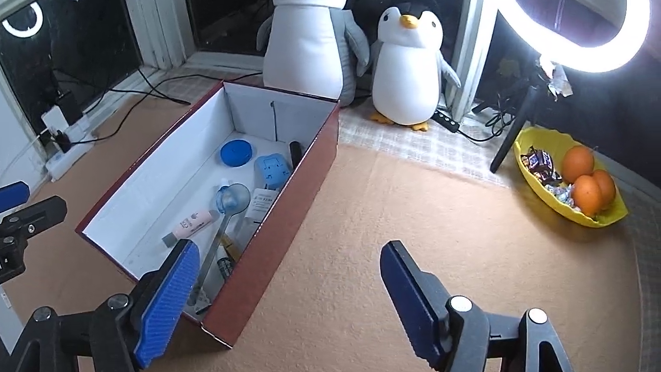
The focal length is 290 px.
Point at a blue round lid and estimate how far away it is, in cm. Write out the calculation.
Pixel: (235, 151)
Opposite edges: (219, 153), (252, 153)
Size in pixels = 252 - 219 = 33 px
Actual size ≈ 5.3 cm
Distance from the camera = focal length * actual size / size in pixels = 290 * 5.3 / 33 = 46.6 cm
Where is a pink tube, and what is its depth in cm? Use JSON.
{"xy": [192, 224], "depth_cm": 34.8}
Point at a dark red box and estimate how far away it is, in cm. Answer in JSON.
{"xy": [282, 244], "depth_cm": 31.4}
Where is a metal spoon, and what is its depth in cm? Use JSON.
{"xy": [227, 216], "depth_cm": 36.3}
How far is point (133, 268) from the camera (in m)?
0.322
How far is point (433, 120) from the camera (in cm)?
50.0
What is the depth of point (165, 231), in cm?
36.2
